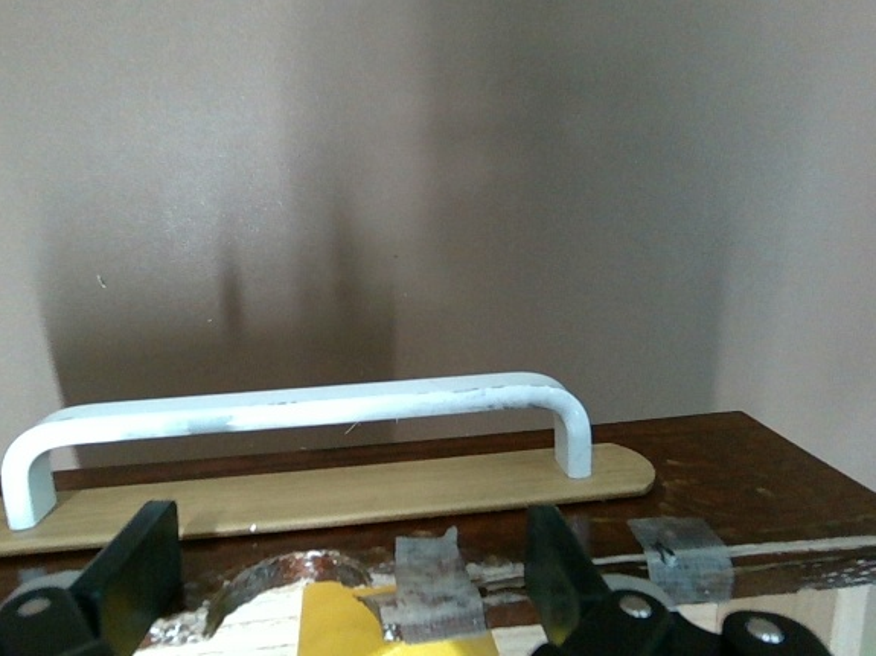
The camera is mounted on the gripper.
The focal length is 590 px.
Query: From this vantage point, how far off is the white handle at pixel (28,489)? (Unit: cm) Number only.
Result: 15.8
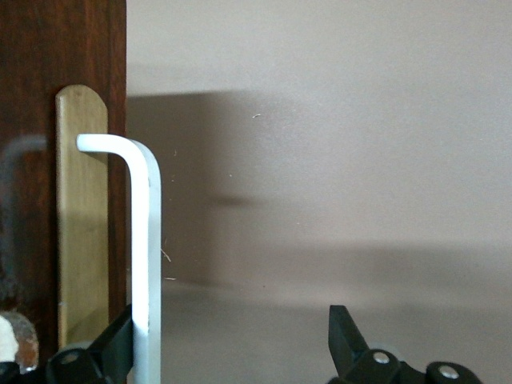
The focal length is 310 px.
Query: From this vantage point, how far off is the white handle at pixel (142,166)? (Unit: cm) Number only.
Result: 12.1
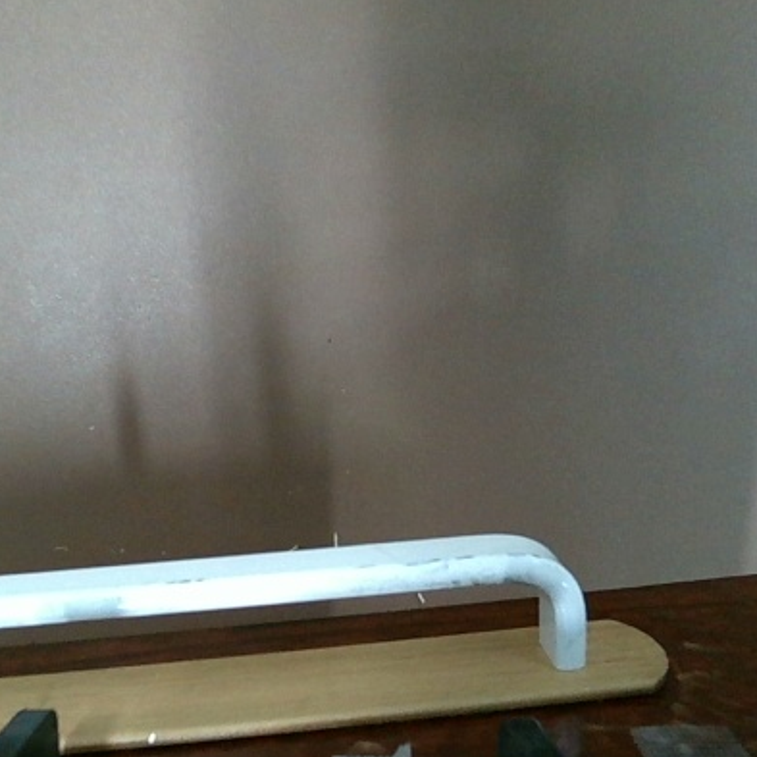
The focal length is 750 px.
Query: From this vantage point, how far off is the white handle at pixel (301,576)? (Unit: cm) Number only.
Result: 15.7
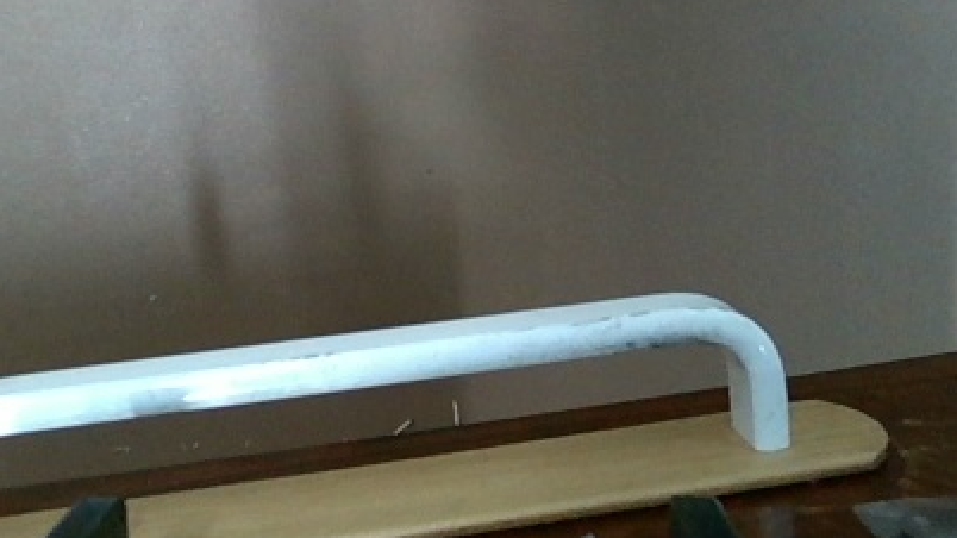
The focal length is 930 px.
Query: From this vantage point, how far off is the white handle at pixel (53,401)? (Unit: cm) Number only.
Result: 16.2
